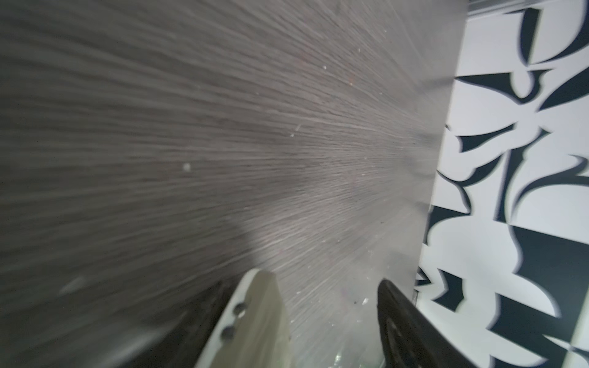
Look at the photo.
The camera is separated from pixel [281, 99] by 10.4 cm.
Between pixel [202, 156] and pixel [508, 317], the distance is 75.9 cm.
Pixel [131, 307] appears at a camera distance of 7.0 cm.
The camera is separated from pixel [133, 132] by 6.3 cm.
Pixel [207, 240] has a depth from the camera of 8.7 cm.
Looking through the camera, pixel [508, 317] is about 49.9 cm away.
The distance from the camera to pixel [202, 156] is 7.9 cm.
